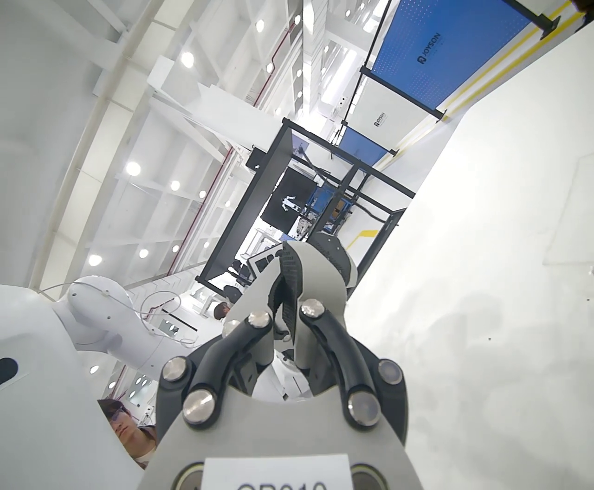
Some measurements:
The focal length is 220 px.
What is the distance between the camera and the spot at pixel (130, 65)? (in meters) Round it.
About 2.2 m from the camera.
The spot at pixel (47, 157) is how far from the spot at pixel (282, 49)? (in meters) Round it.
Close to 4.3 m.
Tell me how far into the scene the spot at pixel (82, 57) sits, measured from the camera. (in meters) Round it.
Looks like 2.0 m.
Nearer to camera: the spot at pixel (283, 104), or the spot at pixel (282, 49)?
The spot at pixel (282, 49) is in front.
